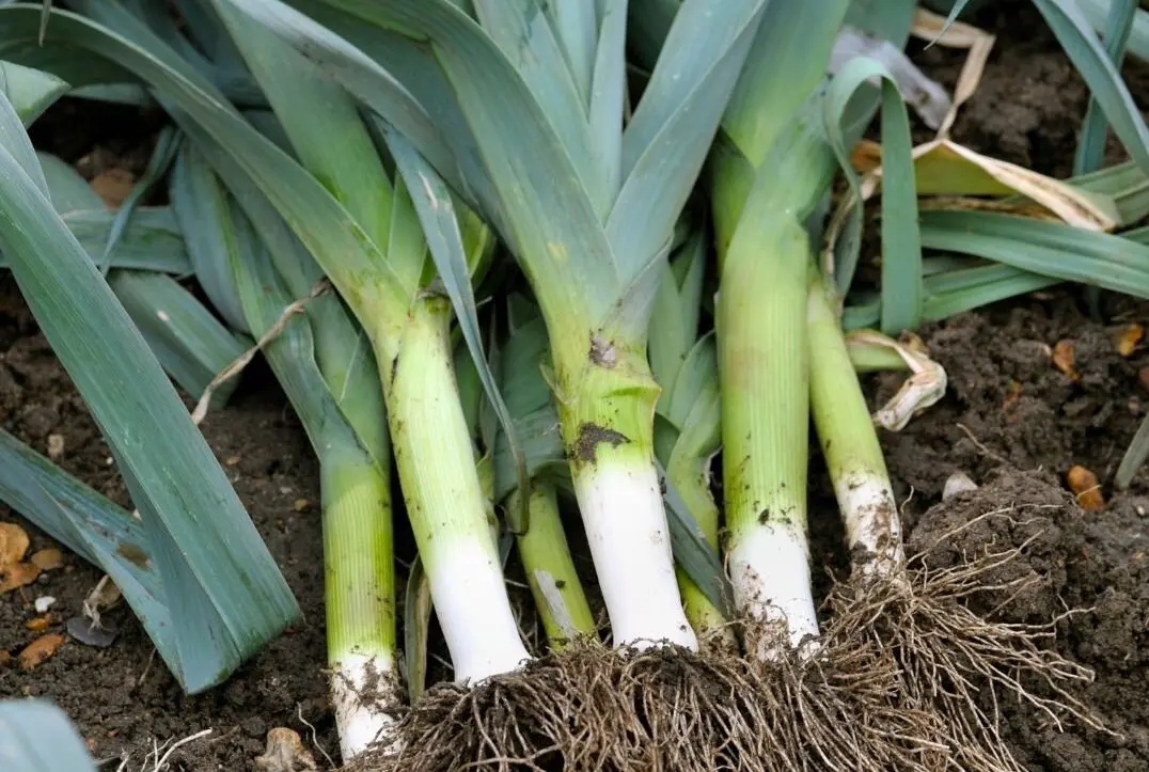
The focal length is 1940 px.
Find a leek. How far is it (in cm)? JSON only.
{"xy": [330, 428], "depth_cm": 85.5}
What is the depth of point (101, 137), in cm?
102.3
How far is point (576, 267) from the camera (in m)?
0.811
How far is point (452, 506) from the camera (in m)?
0.799
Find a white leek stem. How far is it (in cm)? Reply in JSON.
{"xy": [447, 500], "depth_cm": 80.0}
